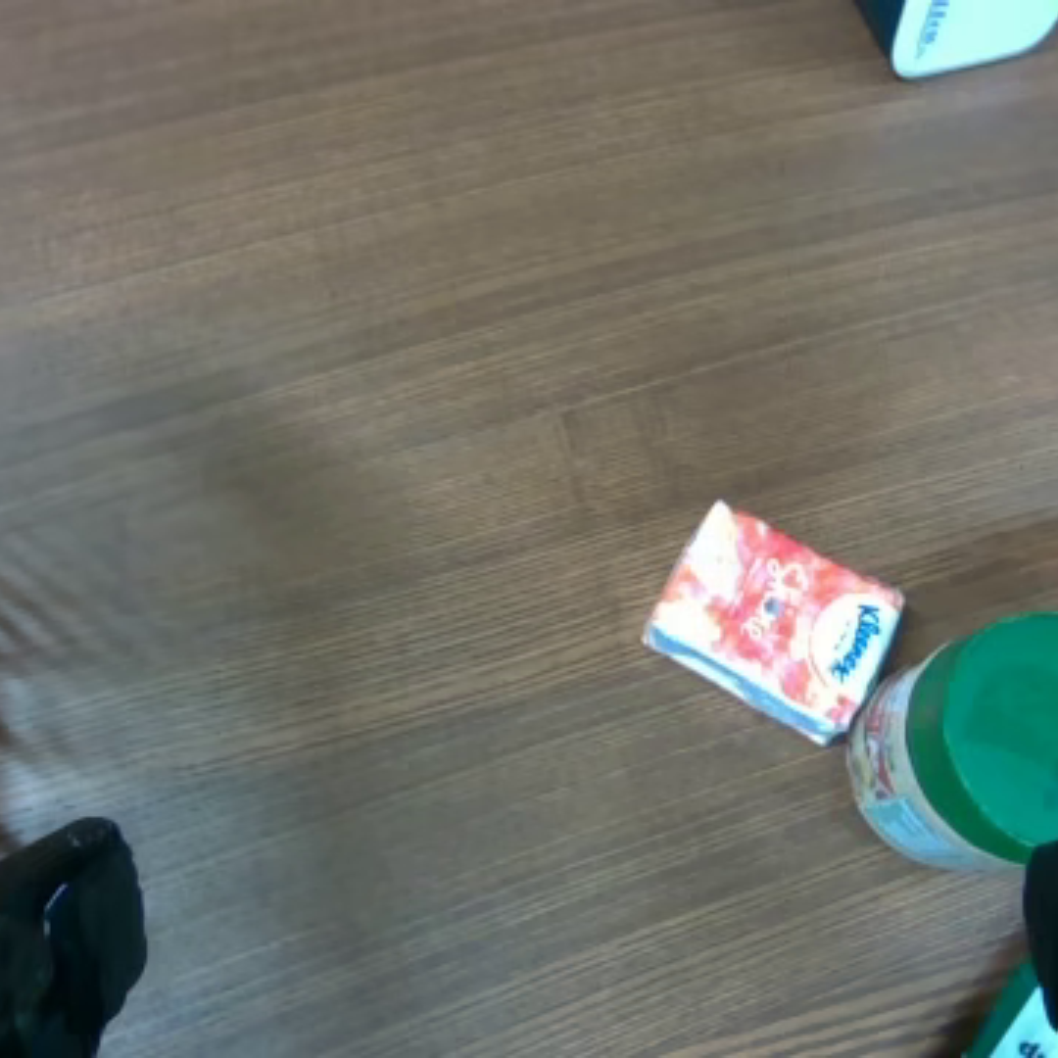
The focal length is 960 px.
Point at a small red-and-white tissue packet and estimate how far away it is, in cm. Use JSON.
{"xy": [768, 618], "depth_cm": 31.6}
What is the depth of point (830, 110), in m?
0.430
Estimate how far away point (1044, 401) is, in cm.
38.3
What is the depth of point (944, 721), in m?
0.249
